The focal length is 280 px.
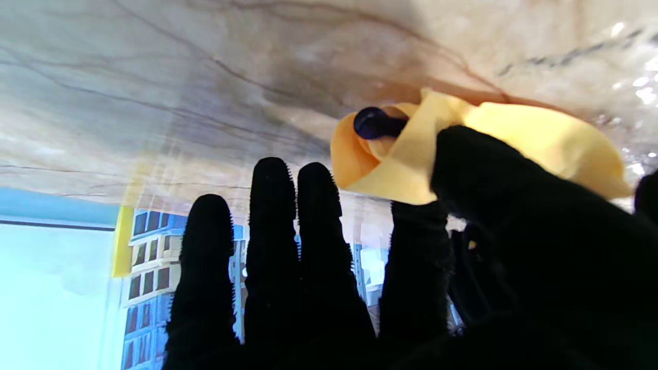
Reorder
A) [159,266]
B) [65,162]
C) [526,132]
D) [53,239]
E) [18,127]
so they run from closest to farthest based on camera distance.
1. [526,132]
2. [18,127]
3. [65,162]
4. [53,239]
5. [159,266]

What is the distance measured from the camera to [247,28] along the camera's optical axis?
0.234 feet

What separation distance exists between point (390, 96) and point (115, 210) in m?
0.29

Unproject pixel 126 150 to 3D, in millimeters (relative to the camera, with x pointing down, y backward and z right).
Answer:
(-17, -143, -104)

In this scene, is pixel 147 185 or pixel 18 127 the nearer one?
pixel 18 127

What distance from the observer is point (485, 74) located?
8.5 centimetres

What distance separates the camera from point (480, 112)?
94 mm

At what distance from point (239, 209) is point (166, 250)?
0.10 m

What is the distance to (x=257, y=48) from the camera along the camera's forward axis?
0.08 metres

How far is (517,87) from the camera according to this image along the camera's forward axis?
90 millimetres

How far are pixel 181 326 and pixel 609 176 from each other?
0.16 m

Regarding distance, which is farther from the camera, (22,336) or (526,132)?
(22,336)

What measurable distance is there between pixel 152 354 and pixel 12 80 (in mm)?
253

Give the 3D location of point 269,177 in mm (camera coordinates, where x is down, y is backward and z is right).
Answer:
(-3, -109, -23)

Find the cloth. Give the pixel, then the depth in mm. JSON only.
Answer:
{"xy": [535, 138], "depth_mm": 102}

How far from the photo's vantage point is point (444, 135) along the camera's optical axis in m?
0.08

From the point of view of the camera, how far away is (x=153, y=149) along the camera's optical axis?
14.1 cm

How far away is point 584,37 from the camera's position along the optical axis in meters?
0.07
